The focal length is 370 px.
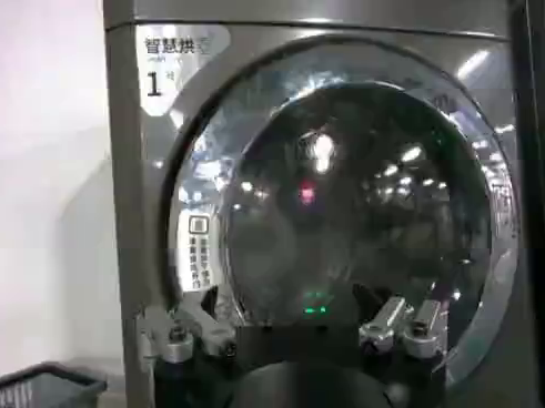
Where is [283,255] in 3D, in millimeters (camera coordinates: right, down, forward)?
(17, 81, 571)

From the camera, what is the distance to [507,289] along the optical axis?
1.935 ft

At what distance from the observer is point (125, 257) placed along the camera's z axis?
1.620 ft

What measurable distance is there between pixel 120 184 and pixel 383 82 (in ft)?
1.395

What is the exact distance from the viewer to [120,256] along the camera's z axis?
0.495 m

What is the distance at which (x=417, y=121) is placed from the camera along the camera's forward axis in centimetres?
59.3

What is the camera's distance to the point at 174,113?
0.509 m

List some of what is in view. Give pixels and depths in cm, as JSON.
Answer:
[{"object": "door", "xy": [362, 199], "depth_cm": 59.6}]

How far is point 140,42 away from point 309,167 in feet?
0.991

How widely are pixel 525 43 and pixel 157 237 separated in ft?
2.495

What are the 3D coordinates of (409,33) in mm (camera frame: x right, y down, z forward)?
(230, -287, 617)

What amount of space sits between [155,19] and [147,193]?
245mm

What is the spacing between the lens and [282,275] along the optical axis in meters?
0.570

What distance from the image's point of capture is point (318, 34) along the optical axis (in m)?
0.561

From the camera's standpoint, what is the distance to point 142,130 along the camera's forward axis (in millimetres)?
500
